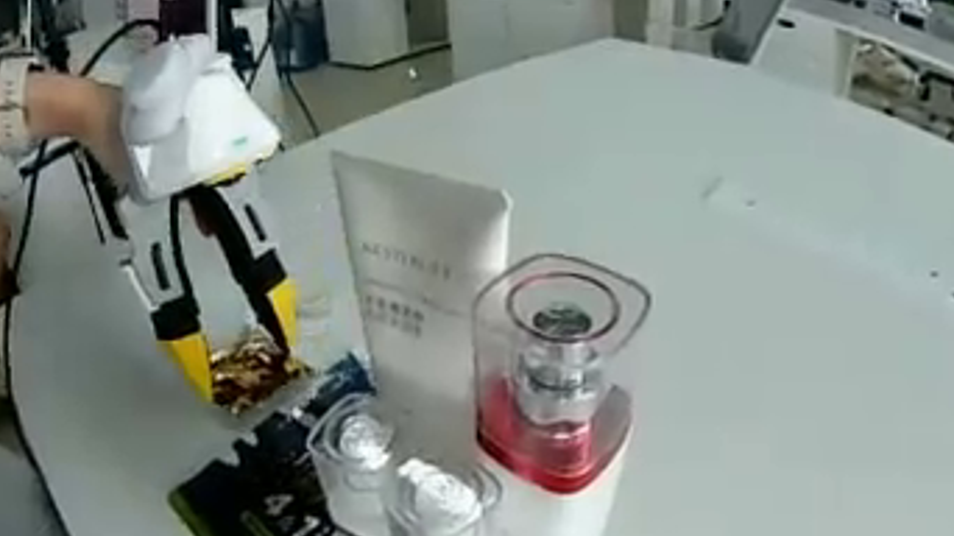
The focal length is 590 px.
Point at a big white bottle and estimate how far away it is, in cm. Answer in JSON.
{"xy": [559, 319], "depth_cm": 13.8}
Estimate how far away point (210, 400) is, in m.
0.34
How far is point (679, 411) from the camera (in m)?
0.32
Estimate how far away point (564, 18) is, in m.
2.41
